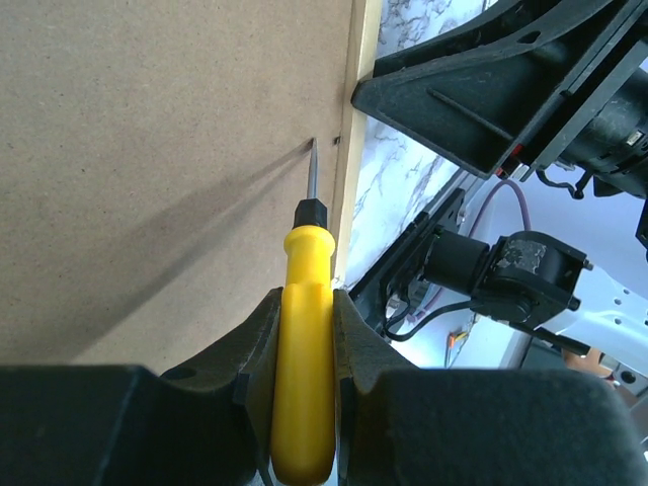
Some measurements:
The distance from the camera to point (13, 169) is 0.095 metres.
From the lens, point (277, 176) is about 0.185 metres away.
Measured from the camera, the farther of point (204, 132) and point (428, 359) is point (428, 359).
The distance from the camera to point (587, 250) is 0.650 metres.
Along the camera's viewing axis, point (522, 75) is 0.187 metres out.
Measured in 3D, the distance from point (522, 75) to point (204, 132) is 0.150 metres.
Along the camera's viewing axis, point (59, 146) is 0.102 metres out.
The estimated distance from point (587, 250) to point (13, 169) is 0.751 metres.
